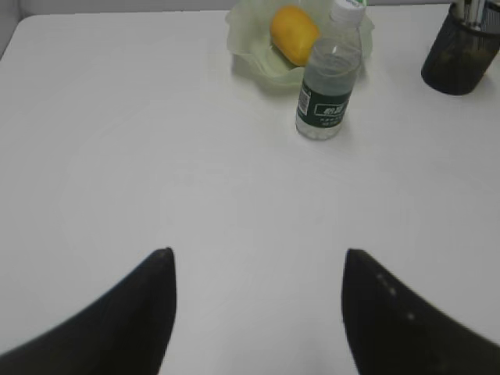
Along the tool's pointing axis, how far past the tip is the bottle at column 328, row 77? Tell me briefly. 12.3 inches.
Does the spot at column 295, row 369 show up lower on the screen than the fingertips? Yes.
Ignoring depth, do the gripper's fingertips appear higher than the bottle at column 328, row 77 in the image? No.
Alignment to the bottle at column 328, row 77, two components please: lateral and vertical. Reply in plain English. Needs 3.0 inches to the right and 1.0 inches up to point at the bottle at column 328, row 77.
